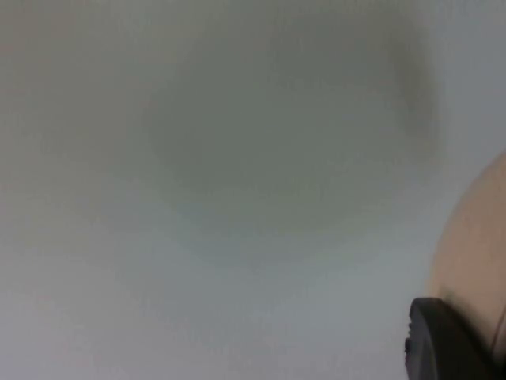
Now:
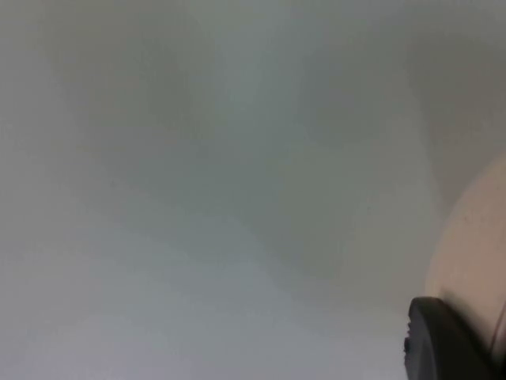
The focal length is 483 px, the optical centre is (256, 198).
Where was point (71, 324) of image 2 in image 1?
[114, 369]
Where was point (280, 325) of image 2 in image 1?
[287, 359]
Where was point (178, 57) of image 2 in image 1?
[211, 148]
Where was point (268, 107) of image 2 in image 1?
[282, 187]
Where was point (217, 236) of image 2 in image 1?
[239, 290]
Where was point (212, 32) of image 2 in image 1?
[239, 129]
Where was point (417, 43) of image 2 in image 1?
[397, 139]
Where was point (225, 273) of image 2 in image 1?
[245, 320]
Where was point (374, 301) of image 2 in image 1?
[361, 336]
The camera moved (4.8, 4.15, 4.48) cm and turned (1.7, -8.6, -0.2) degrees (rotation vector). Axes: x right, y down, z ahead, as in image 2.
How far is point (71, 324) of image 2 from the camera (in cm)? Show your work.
Match in image 1: (114, 369)
Lens distortion: small
With the camera's turn undone = (114, 369) rotated by (-1.7, 8.6, 0.2) degrees = (188, 379)
Parallax in x = 188 - 71 = 117 px
Pixels from centre = 188 - 256 = -68 px
Depth = (focal length × move right - pixels from centre × move ahead) / parallax = (483 × 4.8 - (-68) × 4.48) / 117 = (2318.4 - (-304.64)) / 117 = 2623.04 / 117 = 22.4 cm
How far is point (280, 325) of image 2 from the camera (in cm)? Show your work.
Match in image 1: (287, 359)
Lens distortion: small
With the camera's turn undone = (287, 359) rotated by (-1.7, 8.6, 0.2) degrees = (361, 379)
Parallax in x = 361 - 280 = 81 px
Pixels from centre = 361 - 256 = 105 px
Depth = (focal length × move right - pixels from centre × move ahead) / parallax = (483 × 4.8 - 105 × 4.48) / 81 = (2318.4 - 470.4) / 81 = 1848 / 81 = 22.8 cm
